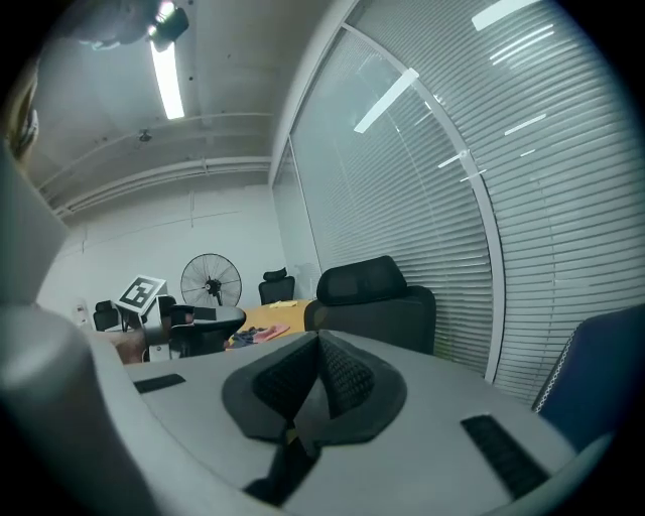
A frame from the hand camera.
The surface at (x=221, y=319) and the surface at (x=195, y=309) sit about 40 mm from each other.
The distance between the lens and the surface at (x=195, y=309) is 170 mm.
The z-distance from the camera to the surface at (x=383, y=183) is 593 mm.
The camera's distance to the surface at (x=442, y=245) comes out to 433 mm.
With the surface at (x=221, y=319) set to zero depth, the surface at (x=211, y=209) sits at 1830 mm.
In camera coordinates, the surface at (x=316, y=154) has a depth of 981 mm.
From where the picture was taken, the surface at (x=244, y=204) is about 2215 mm away.
